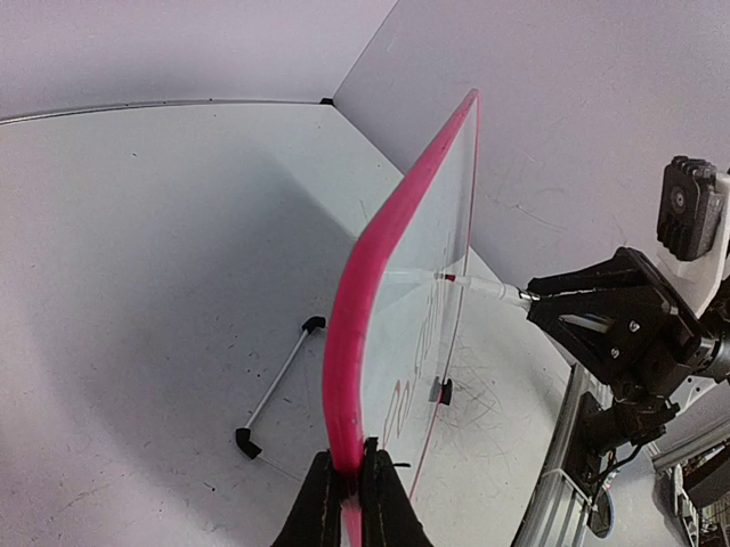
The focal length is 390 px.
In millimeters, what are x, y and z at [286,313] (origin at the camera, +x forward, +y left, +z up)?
(377, 67, -47)

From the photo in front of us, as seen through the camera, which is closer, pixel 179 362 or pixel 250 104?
pixel 179 362

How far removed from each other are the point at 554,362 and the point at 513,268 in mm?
191

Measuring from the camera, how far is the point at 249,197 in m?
0.457

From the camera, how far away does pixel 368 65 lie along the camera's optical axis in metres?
0.741

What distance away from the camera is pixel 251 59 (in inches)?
22.53

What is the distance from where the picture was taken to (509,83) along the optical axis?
59.5cm

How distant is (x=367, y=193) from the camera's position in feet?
2.004

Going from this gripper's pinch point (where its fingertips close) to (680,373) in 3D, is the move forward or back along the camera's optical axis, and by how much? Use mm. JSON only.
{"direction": "forward", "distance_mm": 70}

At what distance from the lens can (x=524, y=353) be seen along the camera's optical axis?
1.843 ft

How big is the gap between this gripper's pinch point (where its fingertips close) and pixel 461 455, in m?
0.337

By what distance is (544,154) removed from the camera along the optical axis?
59.7 centimetres

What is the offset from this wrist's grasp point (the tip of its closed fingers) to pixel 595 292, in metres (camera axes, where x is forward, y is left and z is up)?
(0.097, -0.136, 0.037)

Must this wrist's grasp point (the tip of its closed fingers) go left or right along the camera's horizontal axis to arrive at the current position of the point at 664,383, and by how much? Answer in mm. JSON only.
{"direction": "right", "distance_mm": 181}

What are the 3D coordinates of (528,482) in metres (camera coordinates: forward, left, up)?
(0.392, -0.212, -0.264)

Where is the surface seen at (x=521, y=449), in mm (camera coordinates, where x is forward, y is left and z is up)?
(424, -211, -232)

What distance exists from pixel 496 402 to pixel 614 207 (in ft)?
1.260

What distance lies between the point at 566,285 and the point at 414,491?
0.237 metres

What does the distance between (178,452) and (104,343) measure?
0.337 feet

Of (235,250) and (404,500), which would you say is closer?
(404,500)

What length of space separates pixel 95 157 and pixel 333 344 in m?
0.433

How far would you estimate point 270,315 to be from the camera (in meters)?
0.365

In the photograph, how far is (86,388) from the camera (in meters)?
0.229

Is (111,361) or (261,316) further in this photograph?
(261,316)

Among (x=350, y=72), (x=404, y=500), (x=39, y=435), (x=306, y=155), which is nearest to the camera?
(x=404, y=500)

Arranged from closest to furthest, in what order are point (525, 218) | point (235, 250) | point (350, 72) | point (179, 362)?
1. point (179, 362)
2. point (235, 250)
3. point (525, 218)
4. point (350, 72)

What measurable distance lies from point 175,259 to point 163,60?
12.93 inches
